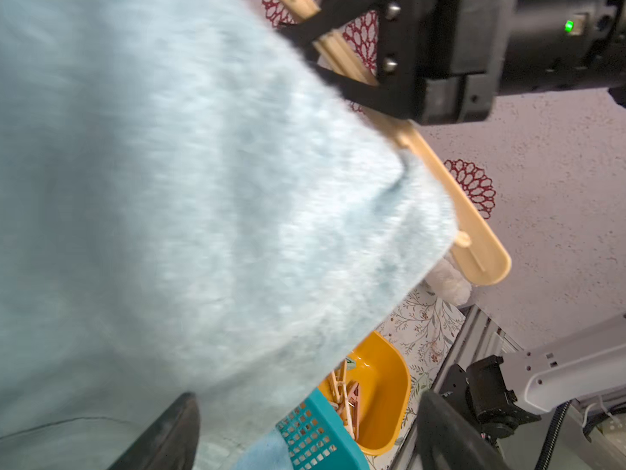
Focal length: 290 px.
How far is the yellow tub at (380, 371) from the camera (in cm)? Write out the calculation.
Real size ≈ 8.1 cm
Opposite edges: (360, 395), (410, 387)
Apparent size = √((410 − 360)² + (395 − 387)²) = 51 px
Distance from the camera = focal length × real size / apparent size = 290 × 8.1 / 51 = 46.1 cm
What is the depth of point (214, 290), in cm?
8.5
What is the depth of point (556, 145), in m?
0.539
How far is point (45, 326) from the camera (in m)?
0.098
